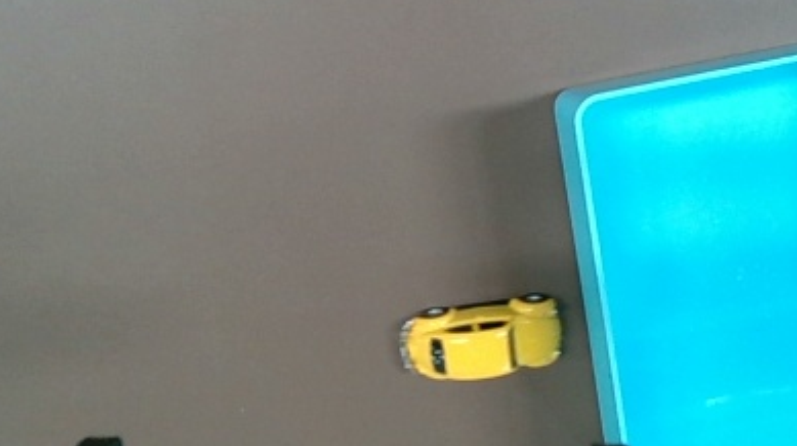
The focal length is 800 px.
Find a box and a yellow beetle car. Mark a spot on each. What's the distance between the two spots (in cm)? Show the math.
Box: at (791, 213), depth ≈ 55.1 cm
Yellow beetle car: at (486, 340), depth ≈ 52.8 cm
Offset in the image plane ≈ 23.1 cm
Depth offset = 55.1 - 52.8 = 2.3 cm
Distance = sqrt(offset in the image plane^2 + depth offset^2) = sqrt(23.1^2 + 2.3^2) = 23.2 cm
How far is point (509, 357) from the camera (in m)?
0.530
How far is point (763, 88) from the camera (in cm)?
53.1
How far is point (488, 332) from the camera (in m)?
0.527
